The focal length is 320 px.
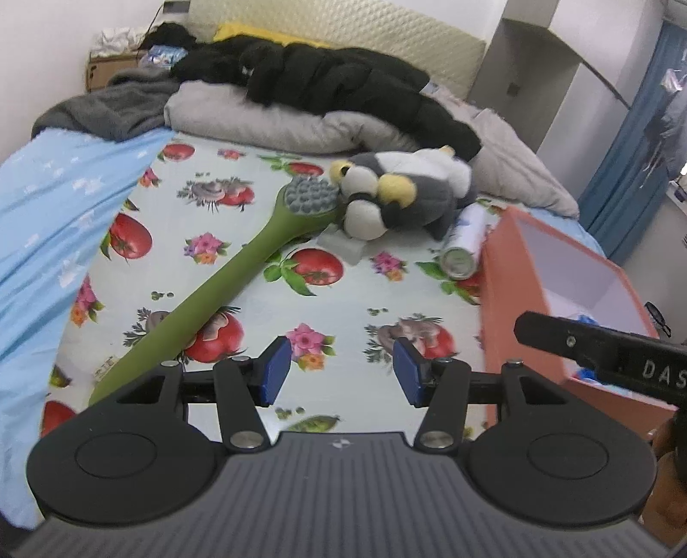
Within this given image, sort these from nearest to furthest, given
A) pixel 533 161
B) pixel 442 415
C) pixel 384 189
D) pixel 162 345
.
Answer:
pixel 442 415, pixel 162 345, pixel 384 189, pixel 533 161

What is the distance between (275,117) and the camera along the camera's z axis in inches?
24.75

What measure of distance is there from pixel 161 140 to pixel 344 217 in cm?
42.4

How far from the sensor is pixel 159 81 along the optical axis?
0.707 meters

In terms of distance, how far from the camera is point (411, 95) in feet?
2.032

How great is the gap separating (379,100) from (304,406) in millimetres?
612

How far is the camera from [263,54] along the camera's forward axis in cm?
58.5

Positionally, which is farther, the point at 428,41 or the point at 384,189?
the point at 428,41

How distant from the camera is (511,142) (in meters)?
1.088

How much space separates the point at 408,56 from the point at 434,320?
71.43 inches

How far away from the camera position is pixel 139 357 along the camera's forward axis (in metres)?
0.225

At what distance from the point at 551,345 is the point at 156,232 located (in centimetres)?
42.3

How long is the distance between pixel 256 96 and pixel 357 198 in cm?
41.8

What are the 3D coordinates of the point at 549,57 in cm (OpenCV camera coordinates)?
(137.4, -142.0, 144.7)

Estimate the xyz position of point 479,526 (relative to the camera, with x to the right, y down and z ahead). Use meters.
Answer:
(0.021, 0.040, 0.034)

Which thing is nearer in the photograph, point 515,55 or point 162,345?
point 162,345

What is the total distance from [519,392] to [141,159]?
2.026 feet

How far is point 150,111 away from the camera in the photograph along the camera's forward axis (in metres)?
0.570

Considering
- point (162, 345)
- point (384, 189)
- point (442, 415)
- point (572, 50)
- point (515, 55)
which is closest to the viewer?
point (442, 415)

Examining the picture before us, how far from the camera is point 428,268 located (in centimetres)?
47.6

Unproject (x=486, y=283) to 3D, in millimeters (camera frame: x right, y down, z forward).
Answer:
(212, 19, 445)

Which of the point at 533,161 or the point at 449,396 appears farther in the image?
the point at 533,161

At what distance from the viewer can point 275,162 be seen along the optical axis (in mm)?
565
